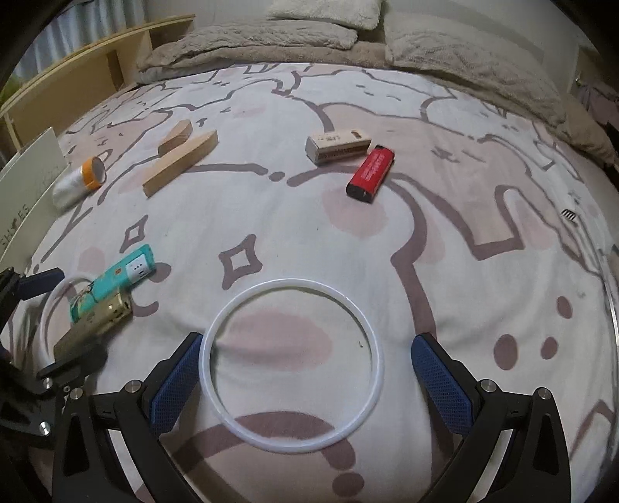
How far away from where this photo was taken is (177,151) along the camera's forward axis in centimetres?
18.6

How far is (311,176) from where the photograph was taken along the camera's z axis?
17.3 cm

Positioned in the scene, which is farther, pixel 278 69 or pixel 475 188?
pixel 278 69

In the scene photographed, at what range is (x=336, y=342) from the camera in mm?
102

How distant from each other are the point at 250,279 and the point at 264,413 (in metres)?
0.067

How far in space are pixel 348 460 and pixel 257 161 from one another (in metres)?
0.211

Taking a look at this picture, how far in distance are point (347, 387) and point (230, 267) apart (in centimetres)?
8.5

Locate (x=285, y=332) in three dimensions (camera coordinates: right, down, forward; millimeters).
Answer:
(-12, 30, 104)

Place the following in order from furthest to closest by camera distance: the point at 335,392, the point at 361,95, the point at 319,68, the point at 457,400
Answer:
the point at 319,68
the point at 361,95
the point at 335,392
the point at 457,400

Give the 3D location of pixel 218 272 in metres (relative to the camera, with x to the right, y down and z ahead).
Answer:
(-0.051, 0.003, 0.123)

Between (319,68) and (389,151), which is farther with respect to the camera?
(319,68)

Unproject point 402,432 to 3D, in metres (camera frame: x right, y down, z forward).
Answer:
(0.037, 0.069, 0.076)

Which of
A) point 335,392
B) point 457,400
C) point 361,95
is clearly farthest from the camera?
point 361,95

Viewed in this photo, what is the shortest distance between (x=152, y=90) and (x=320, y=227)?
0.802 meters

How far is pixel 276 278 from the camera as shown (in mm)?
121

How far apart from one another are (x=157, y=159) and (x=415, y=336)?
297 mm

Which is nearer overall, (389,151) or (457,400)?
(457,400)

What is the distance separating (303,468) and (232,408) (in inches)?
1.53

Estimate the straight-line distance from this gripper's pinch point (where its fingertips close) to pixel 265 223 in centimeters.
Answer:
7.1

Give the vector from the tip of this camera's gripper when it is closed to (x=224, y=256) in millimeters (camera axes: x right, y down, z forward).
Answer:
(-51, -42, 0)

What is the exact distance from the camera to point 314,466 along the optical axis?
0.228 ft

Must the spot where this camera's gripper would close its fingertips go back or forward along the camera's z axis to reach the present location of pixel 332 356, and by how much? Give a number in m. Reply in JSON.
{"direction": "back", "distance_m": 0.031}

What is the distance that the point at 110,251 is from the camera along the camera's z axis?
0.444 ft

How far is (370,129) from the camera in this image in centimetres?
22.9

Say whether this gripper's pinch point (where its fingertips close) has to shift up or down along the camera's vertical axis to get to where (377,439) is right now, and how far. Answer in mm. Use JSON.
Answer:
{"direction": "down", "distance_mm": 34}

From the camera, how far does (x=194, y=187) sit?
17.0 centimetres

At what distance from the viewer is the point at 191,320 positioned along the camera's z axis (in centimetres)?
10.6
